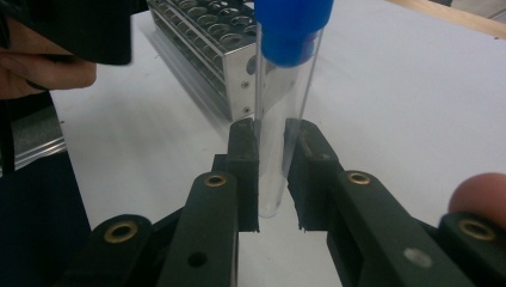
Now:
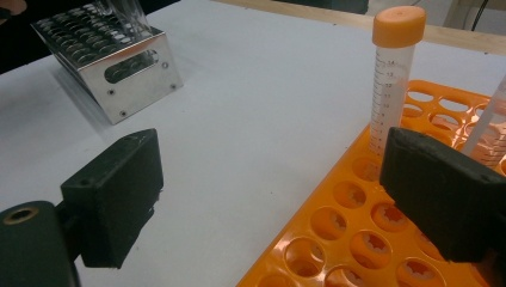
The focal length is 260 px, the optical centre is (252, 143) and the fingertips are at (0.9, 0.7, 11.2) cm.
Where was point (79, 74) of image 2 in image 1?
[214, 56]
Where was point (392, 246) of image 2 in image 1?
out of view
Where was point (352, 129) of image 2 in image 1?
out of view
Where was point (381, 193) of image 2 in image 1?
out of view
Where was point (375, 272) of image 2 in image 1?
out of view
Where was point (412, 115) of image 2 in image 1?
out of view
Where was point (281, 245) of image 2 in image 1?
out of view
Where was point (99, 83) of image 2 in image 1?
[238, 72]
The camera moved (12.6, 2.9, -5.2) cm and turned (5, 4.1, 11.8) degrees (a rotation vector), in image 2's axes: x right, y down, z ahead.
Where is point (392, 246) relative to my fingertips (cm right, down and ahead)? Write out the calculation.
Same point in image 1: out of view, so can't triangulate
Depth by eye: about 12.4 cm
Right of the camera = (x - centre x) * depth / focal length = (392 - 252) * 12.4 / 260 = 6.7 cm
Down from the camera = (y - centre y) * depth / focal length = (246 - 143) * 12.4 / 260 = 4.9 cm
From the fingertips = (right, down, depth) - fingertips = (6.7, 4.9, 12.4) - (0.9, 0.7, 11.2) = (5.8, 4.2, 1.2) cm
If I closed now, would that point be between the fingertips? no
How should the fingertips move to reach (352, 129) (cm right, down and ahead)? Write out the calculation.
Same point in image 1: out of view, so can't triangulate
Depth by eye: about 24.9 cm
Right of the camera = (x - centre x) * depth / focal length = (352 - 252) * 24.9 / 260 = 9.6 cm
Down from the camera = (y - centre y) * depth / focal length = (129 - 143) * 24.9 / 260 = -1.3 cm
From the fingertips = (right, down, depth) - fingertips = (9.6, -1.3, 24.9) - (0.9, 0.7, 11.2) = (8.7, -2.0, 13.7) cm
If I closed now, would that point be between the fingertips? no
